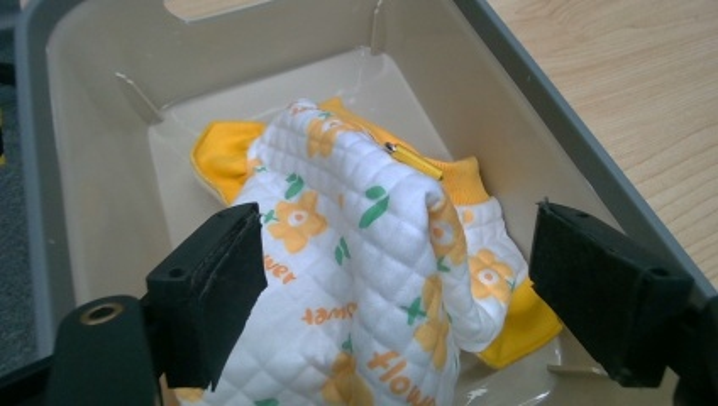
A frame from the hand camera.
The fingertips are 0.098 meters off the table.
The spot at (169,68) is 0.032 meters above the table.
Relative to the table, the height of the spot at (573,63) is 0.000 meters.
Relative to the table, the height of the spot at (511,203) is 0.033 meters.
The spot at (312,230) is 0.052 meters above the table.
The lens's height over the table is 0.204 meters.
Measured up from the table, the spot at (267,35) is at 0.035 meters.
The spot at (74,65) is 0.068 meters above the table.
